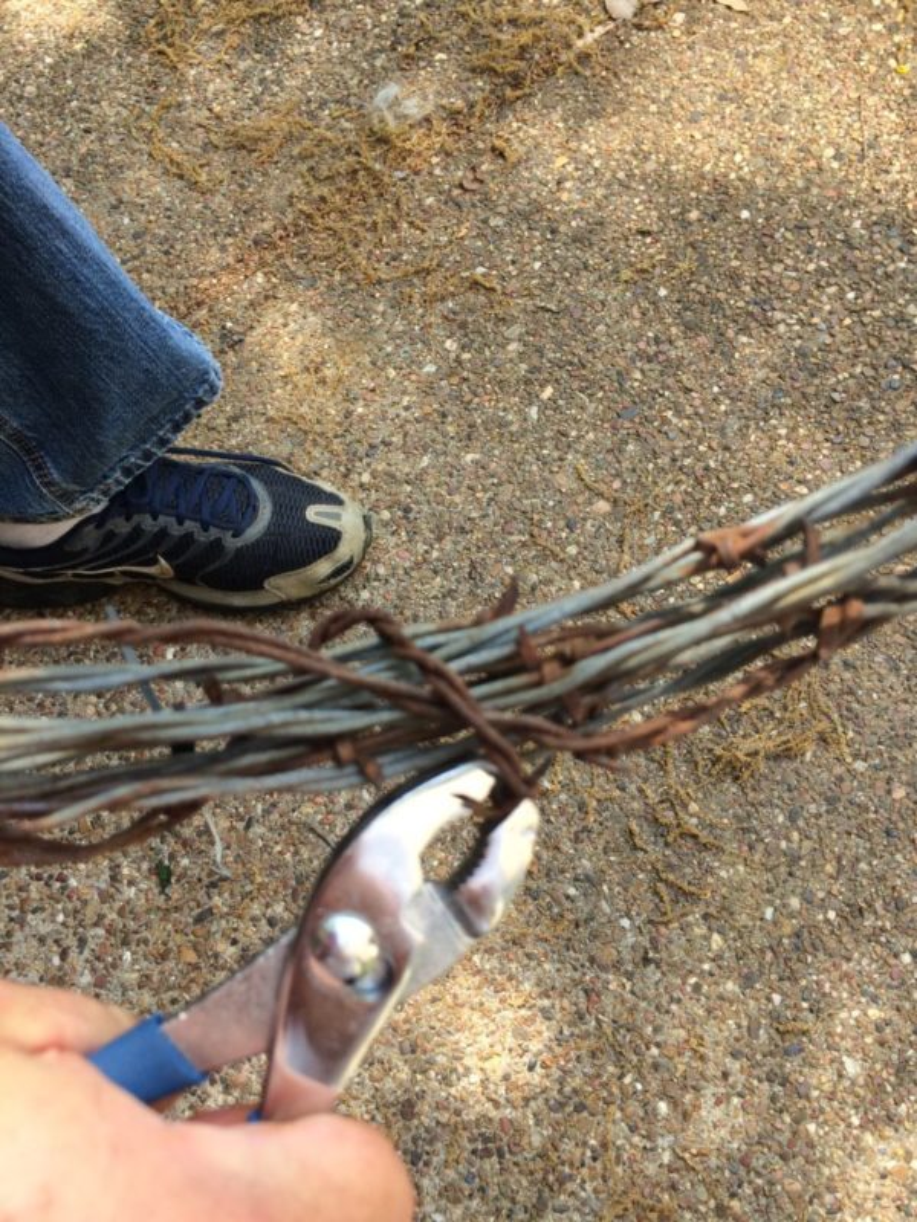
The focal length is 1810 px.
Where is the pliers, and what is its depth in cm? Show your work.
Pixel: (344, 952)
Opposite edges: (145, 1102), (528, 799)
Apparent size = √((528 - 145)² + (1102 - 799)²) = 488 px
True size ≈ 9.5 cm
Depth = focal length × true size / apparent size = 1810 × 9.5 / 488 = 35.2 cm
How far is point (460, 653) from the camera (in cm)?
34.7
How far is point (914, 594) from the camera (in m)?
0.353
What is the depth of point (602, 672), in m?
0.344
